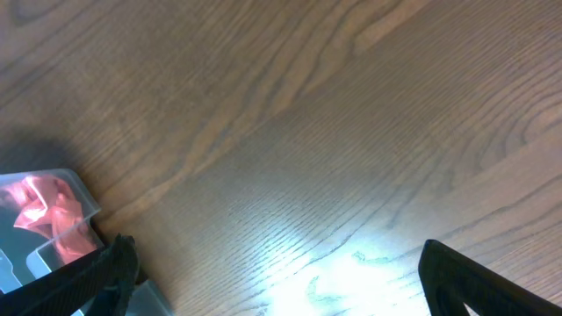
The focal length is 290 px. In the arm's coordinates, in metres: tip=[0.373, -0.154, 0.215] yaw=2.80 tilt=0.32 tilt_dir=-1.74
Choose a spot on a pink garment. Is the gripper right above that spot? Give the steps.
Pink garment: at (44, 196)
Spot straight below the gripper: (291, 166)
Offset right in the image ≈ -0.249 m
Offset up in the image ≈ -0.026 m
Image right, in the arm's axes = (cos(yaw), sin(yaw)) = (cos(2.80), sin(2.80)) = (-0.942, 0.335)
Image up, in the arm's axes = (-sin(yaw), cos(yaw)) = (-0.335, -0.942)
Move = offset right · image right + offset up · image up = -0.249 · (-0.942, 0.335) + (-0.026) · (-0.335, -0.942) = (0.243, -0.059) m
Target = tip + move = (0.373, -0.154) + (0.243, -0.059) = (0.616, -0.213) m
Distance to move = √(0.243² + (-0.059)²) = 0.250 m
Lined up (within 0.02 m)? 0.250 ≥ 0.02, so no
